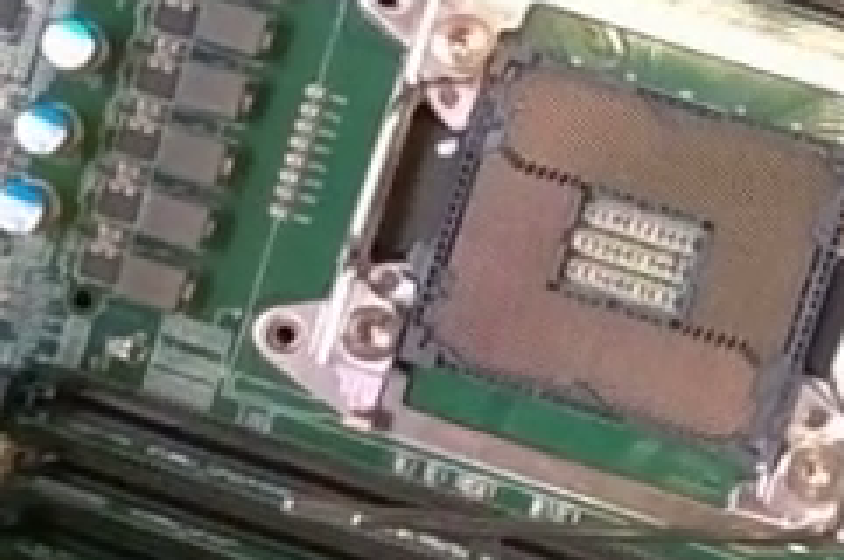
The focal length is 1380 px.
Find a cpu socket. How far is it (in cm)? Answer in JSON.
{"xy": [642, 292], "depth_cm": 21.3}
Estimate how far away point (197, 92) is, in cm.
21.4
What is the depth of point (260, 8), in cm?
21.3
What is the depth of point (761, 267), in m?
0.210
